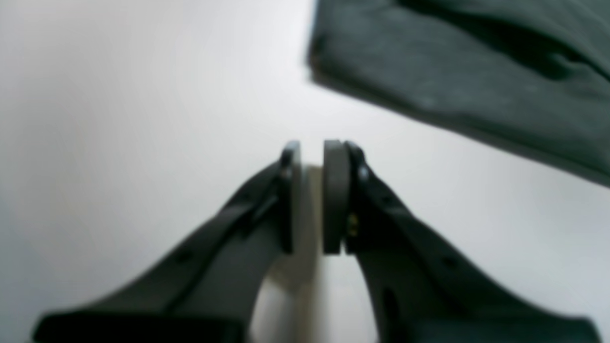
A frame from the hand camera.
depth reading for pixel [542, 91] - 147 mm
measured depth of pixel [323, 85] - 125 mm
pixel [226, 83] depth estimate - 116 mm
range to pixel [569, 78] - 149 mm
front-most of pixel [585, 103], pixel [233, 160] - pixel [233, 160]
d(pixel [233, 160], pixel [323, 85]) - 53 mm
straight-line distance pixel [343, 315] to pixel [569, 78] - 184 mm
depth reading for pixel [343, 315] - 126 mm
